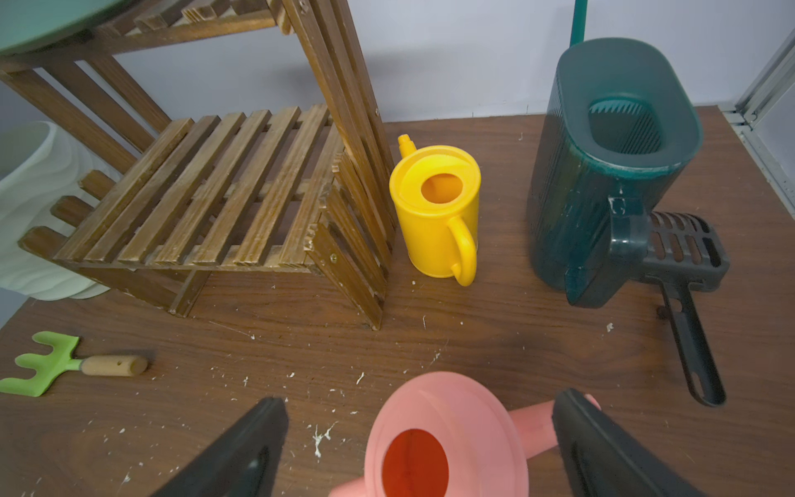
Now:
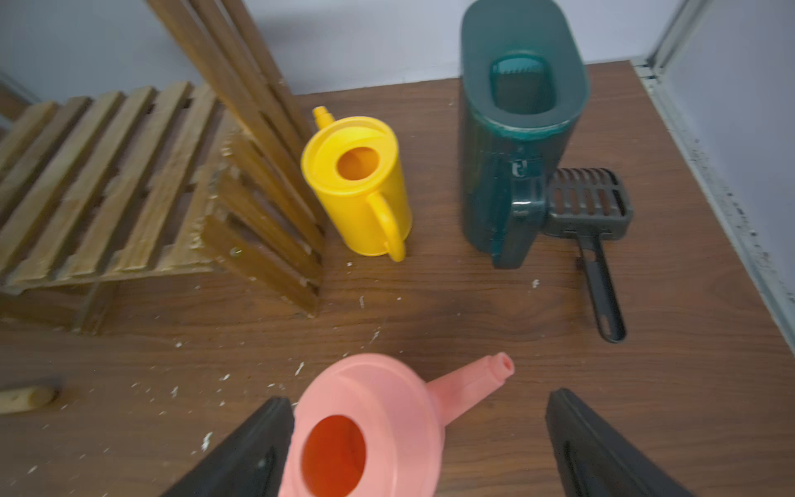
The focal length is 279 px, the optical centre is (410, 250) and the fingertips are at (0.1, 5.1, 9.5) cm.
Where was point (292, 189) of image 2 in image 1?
[374, 206]
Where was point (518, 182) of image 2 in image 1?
[617, 219]
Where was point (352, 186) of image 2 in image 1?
[436, 209]
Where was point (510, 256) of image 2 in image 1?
[594, 294]
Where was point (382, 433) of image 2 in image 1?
[465, 454]
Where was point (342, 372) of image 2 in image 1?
[423, 387]
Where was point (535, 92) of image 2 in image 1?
[628, 132]
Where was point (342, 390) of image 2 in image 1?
[424, 404]
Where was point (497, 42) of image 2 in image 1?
[598, 83]
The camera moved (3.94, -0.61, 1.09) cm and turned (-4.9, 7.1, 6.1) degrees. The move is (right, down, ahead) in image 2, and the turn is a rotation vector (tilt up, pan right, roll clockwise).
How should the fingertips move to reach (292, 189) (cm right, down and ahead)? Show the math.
Match in image 1: (374, 206)
Lens distortion: small
Corrected for the turn = (374, 206) rotated by (4.9, -7.1, -6.1) degrees = (331, 186)
Disparity in x = 331 − 292 = 39 px
Pixels from centre = 331 − 410 = -79 px
Depth = (focal length × move right − pixels from centre × move ahead) / disparity = (279 × 3.94 − (-79) × 1.09) / 39 = (1099.26 − (-86.11)) / 39 = 1185.37 / 39 = 30.4 cm
Right of the camera ≈ -13.1 cm
Down from the camera ≈ -6.3 cm
From the fingertips = (right, down, depth) − fingertips = (-13.1, -6.3, 30.4) − (0.1, 5.1, 9.5) = (-13.2, -11.4, 20.9) cm
Would closing now pinch that exact spot? no
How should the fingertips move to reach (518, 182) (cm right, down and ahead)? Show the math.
Match in image 1: (617, 219)
Lens distortion: small
Corrected for the turn = (617, 219) rotated by (4.9, -7.1, -6.1) degrees = (565, 179)
Disparity in x = 565 − 518 = 47 px
Pixels from centre = 565 − 410 = 155 px
Depth = (focal length × move right − pixels from centre × move ahead) / disparity = (279 × 3.94 − 155 × 1.09) / 47 = (1099.26 − 168.95) / 47 = 930.31 / 47 = 19.8 cm
Right of the camera ≈ 7.6 cm
Down from the camera ≈ -4.5 cm
From the fingertips = (right, down, depth) − fingertips = (7.6, -4.5, 19.8) − (0.1, 5.1, 9.5) = (7.5, -9.6, 10.3) cm
Would closing now pinch that exact spot? no
